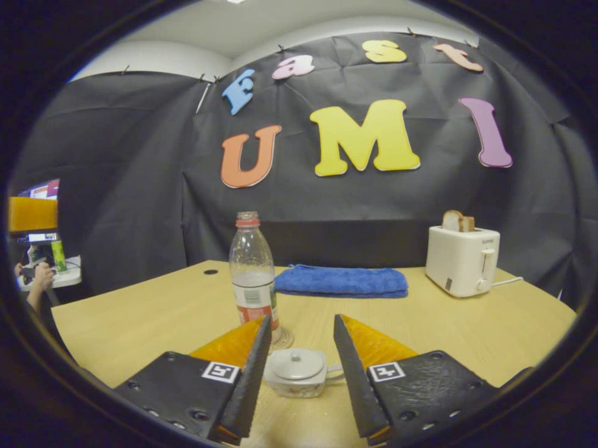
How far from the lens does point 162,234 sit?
2.689 feet

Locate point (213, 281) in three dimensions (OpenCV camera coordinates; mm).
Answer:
(-273, 207, 579)

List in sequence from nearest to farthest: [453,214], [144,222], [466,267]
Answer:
[466,267] < [453,214] < [144,222]

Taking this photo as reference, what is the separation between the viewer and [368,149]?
606 millimetres

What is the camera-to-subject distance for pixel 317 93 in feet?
2.249

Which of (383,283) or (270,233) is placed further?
(270,233)

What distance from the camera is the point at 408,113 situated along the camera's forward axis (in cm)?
52.2

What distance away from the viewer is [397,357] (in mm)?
70

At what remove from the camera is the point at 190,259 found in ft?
2.962

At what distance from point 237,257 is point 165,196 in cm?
87.7

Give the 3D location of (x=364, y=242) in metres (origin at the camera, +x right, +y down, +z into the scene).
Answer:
(0.212, 0.067, 0.627)

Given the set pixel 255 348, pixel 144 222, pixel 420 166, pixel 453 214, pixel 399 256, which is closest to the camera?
pixel 255 348

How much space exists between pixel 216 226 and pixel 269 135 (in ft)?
1.683

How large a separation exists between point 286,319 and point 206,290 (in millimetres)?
284

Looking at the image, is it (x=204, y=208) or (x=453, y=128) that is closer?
(x=453, y=128)

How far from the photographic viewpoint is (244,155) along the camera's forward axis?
0.832 meters

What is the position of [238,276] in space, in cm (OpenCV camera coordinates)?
(-7.6, 7.5, 23.9)

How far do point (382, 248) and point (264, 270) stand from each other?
0.479 meters

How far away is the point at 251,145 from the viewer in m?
0.825

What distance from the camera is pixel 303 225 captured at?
0.703 meters

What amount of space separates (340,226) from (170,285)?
0.603 metres

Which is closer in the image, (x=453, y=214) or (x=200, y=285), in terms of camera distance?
(x=453, y=214)

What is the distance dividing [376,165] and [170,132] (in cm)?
109.0
